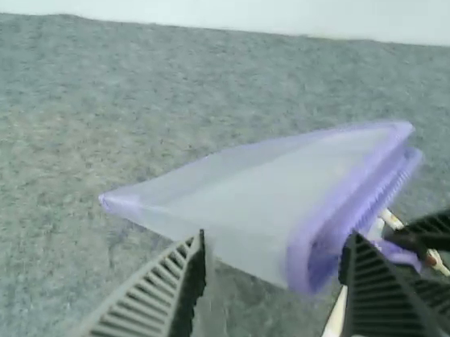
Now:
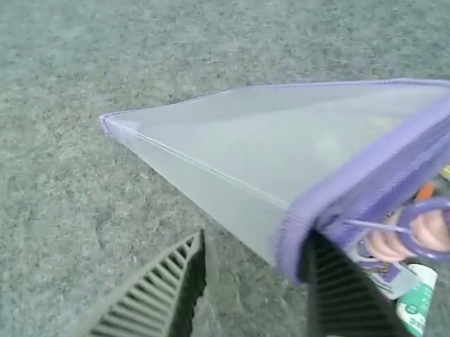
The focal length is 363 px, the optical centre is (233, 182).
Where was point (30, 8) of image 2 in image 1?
[81, 55]
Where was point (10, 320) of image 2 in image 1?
[18, 319]
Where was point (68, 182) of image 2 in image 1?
[90, 205]
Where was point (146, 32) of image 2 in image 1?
[176, 90]
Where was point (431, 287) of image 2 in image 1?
out of view
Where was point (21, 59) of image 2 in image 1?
[67, 96]
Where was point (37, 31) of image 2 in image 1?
[84, 75]
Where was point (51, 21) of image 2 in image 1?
[97, 68]
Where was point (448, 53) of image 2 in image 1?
[429, 147]
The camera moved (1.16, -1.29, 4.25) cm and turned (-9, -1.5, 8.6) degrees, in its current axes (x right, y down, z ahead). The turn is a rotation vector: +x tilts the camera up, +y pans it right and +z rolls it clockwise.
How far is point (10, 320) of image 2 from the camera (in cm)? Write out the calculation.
Match in image 1: (18, 319)
Lens distortion: small
Without the rotation = (18, 319) rotated by (9, 1.5, -8.6) degrees = (58, 283)
Parallax in x = 58 − 10 = 48 px
Pixels from centre = 58 − 233 = -175 px
Depth = (focal length × move right − pixels from centre × move ahead) / parallax = (363 × 1.16 − (-175) × 4.25) / 48 = (421.08 − (-743.75)) / 48 = 1164.83 / 48 = 24.3 cm
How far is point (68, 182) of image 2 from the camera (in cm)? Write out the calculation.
Match in image 1: (90, 205)
Lens distortion: small
Without the rotation = (90, 205) rotated by (9, 1.5, -8.6) degrees = (102, 168)
Parallax in x = 102 − 68 = 34 px
Pixels from centre = 102 − 233 = -131 px
Depth = (focal length × move right − pixels from centre × move ahead) / parallax = (363 × 1.16 − (-131) × 4.25) / 34 = (421.08 − (-556.75)) / 34 = 977.83 / 34 = 28.8 cm
